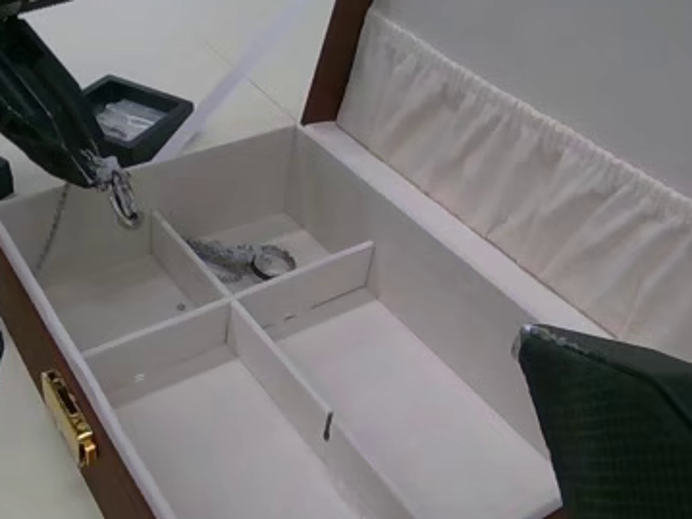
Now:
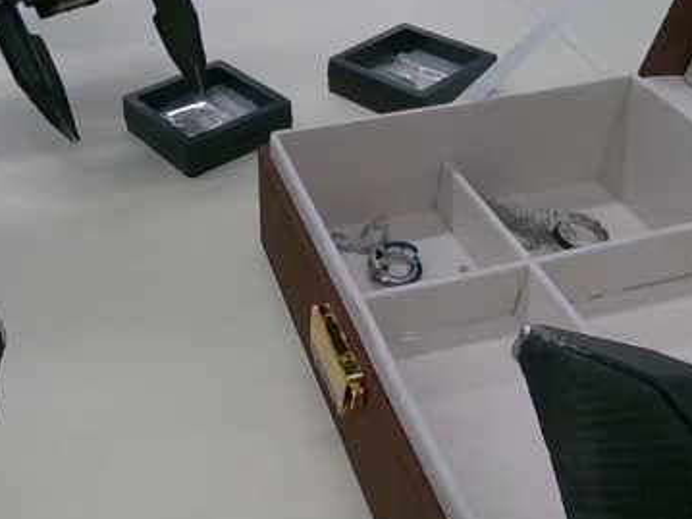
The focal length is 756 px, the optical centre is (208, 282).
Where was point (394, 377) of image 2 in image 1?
[116, 429]
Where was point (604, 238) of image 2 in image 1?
[292, 265]
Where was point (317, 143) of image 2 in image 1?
[35, 211]
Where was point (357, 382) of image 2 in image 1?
[88, 440]
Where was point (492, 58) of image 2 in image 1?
[189, 106]
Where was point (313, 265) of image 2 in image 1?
[39, 333]
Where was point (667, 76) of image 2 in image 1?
[324, 122]
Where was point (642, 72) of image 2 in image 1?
[304, 121]
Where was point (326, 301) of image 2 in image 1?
[54, 367]
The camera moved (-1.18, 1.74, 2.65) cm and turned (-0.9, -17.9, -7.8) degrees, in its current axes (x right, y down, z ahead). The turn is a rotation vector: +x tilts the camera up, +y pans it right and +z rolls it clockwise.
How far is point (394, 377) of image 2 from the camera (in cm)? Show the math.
Match in image 1: (116, 429)
Lens distortion: small
Without the rotation = (116, 429) rotated by (0.9, 17.9, 7.8) degrees = (335, 420)
Disparity in x = 335 - 394 = -59 px
Pixels from centre = 335 - 208 = 127 px
Depth = (focal length * move right - pixels from centre * move ahead) / disparity = (756 * (-1.18) - 127 * 2.65) / (-59) = (-892.08 - 336.55) / (-59) = -1228.63 / (-59) = 20.8 cm
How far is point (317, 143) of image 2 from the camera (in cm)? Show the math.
Match in image 1: (35, 211)
Lens distortion: small
Without the rotation = (35, 211) rotated by (0.9, 17.9, 7.8) degrees = (285, 194)
Disparity in y = 194 - 143 = 51 px
Pixels from centre = 194 - 282 = -88 px
Depth = (focal length * move down - pixels from centre * move ahead) / disparity = (756 * 1.74 - (-88) * 2.65) / 51 = (1315.44 - (-233.2)) / 51 = 1548.64 / 51 = 30.4 cm
